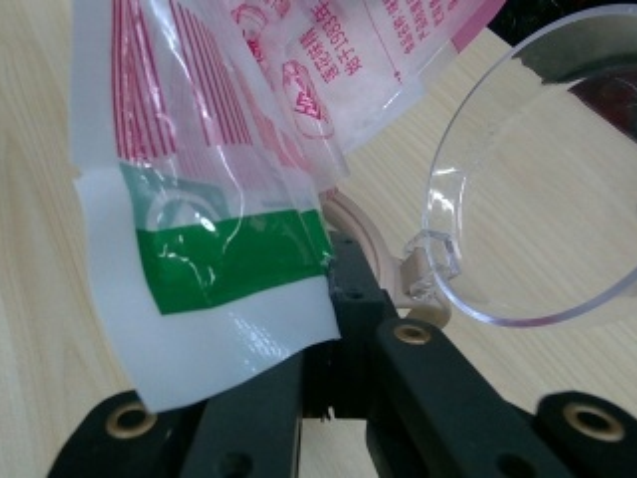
Operator: depth from camera for pixel (436, 222)
(Unit: millimetres) Leave out the unit.
Robot: 150
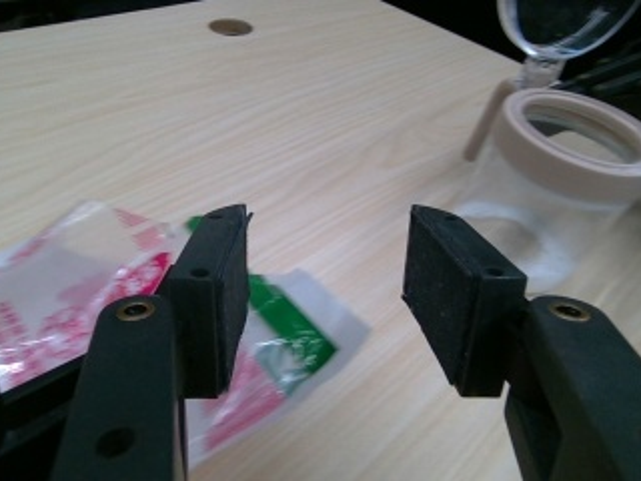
Operator: depth from camera for the jar @ (565, 169)
(Unit: millimetres) Leave out the unit.
Robot: 203
